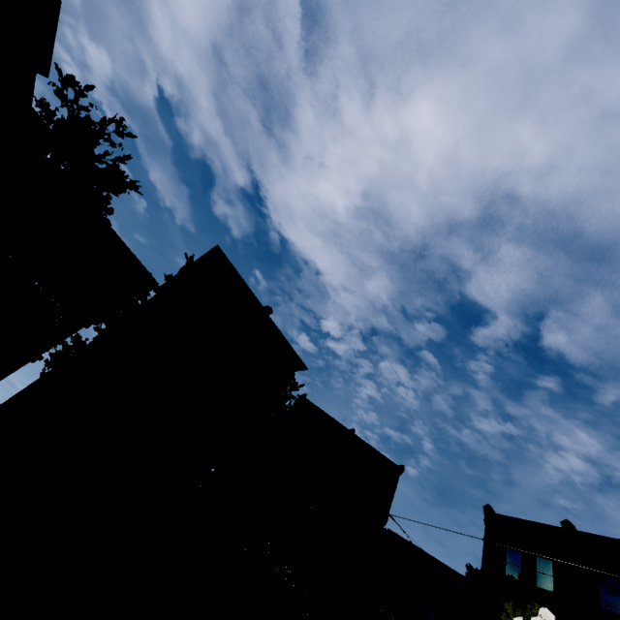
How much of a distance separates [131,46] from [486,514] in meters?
113

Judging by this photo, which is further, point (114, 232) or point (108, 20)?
point (108, 20)

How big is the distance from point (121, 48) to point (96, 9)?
7758 millimetres

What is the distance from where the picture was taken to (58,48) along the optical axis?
70.2 meters

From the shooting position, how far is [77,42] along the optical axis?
71.9m

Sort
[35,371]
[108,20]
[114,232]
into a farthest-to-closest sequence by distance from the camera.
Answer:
[108,20] → [35,371] → [114,232]

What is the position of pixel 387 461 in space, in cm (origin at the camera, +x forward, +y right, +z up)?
(2562, 645, -1253)

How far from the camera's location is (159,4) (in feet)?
253

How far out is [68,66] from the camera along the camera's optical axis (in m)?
71.7

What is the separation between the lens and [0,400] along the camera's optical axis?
63.6m

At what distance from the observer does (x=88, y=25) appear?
72125 mm

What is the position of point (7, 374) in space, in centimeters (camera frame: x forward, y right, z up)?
(1289, -1259, -268)

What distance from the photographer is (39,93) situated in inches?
2741

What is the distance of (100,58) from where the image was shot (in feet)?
245

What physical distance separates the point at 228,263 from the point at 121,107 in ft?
281

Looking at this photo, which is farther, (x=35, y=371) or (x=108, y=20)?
(x=108, y=20)

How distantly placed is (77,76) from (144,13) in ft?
76.1

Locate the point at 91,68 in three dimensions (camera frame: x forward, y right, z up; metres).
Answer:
(74.12, -52.23, 57.79)

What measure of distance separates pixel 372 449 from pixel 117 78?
101 metres

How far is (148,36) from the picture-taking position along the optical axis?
7831 cm

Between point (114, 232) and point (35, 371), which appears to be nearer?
point (114, 232)

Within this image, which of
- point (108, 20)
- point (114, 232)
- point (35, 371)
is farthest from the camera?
point (108, 20)

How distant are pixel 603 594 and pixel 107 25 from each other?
121 metres
